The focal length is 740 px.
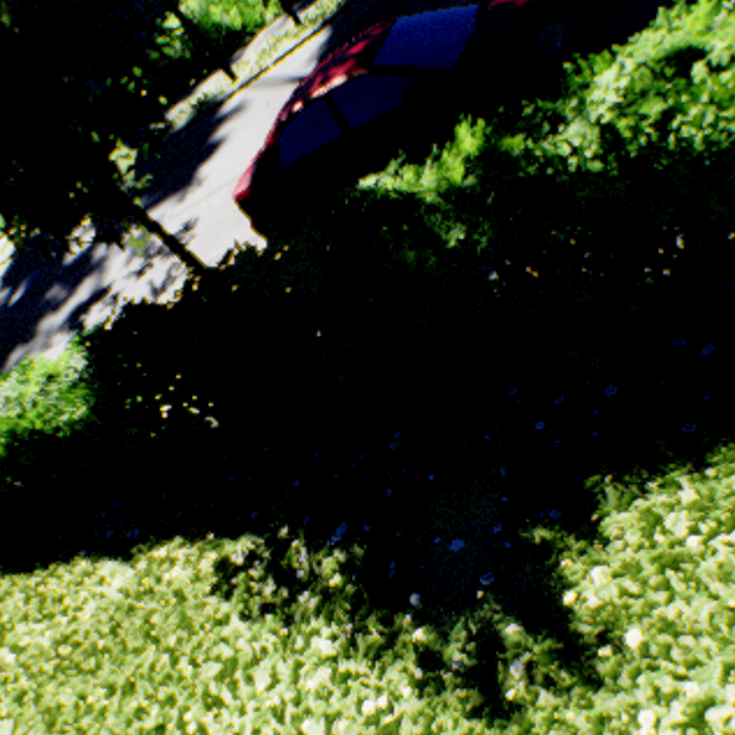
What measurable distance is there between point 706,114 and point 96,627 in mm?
6842

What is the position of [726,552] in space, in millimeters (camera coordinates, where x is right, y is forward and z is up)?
(1870, 3832, -979)

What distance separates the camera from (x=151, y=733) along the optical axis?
550cm

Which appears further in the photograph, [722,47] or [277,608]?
[277,608]

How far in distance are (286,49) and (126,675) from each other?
16.0m

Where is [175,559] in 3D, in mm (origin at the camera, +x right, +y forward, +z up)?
(-1933, 7319, -1947)

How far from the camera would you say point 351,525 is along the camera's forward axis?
593 cm

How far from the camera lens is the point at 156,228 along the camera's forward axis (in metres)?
9.73

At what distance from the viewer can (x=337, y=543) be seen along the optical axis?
594 centimetres

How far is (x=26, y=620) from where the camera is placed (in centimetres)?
841

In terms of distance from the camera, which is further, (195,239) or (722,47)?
(195,239)

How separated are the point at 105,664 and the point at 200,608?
4.01ft

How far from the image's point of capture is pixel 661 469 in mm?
4451

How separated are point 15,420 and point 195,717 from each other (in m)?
4.80

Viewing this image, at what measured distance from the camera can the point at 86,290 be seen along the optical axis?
1707cm

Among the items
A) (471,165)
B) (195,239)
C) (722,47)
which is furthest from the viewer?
(195,239)

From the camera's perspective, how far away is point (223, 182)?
15.4 meters

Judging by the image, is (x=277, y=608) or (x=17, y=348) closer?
(x=277, y=608)

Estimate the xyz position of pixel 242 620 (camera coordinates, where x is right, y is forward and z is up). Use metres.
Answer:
(-1.02, 5.92, -2.07)

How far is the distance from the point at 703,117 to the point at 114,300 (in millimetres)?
13130

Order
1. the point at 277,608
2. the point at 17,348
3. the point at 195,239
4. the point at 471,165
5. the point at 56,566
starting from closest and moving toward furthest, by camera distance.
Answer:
the point at 471,165 < the point at 277,608 < the point at 56,566 < the point at 195,239 < the point at 17,348

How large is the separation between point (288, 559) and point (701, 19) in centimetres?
474

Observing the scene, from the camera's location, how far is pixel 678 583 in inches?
154
